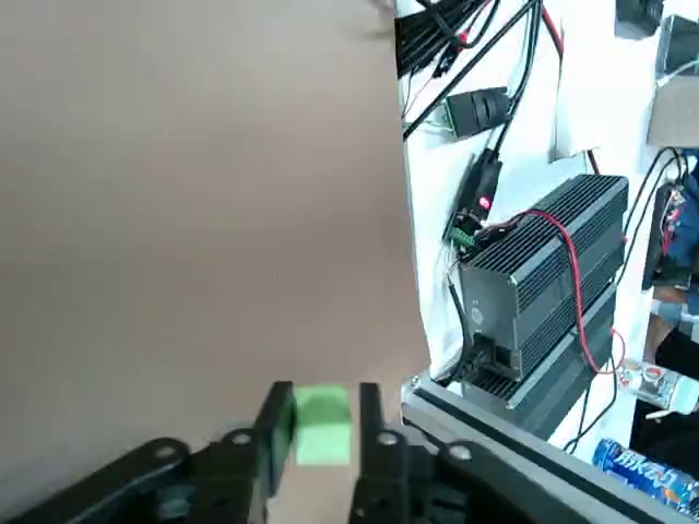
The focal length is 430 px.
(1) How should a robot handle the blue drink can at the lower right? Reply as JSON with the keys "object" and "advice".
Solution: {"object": "blue drink can", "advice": "Grip it gently around its sides so that it is not crushed, and keep it away from the electronics."}
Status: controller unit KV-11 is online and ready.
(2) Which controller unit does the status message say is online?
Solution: KV-11
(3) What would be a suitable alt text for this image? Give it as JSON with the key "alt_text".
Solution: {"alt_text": "A black robot gripper with a light green block between its fingers, beside a white surface holding finned metal boxes and cables."}
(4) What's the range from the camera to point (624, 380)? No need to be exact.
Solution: approx. 765 millimetres
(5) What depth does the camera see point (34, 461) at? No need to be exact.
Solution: approx. 196 millimetres
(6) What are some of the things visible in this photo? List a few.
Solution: Gripper, block, finned metal boxes, cables, can, bottle
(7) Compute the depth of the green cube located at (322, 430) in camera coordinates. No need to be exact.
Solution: approx. 136 millimetres
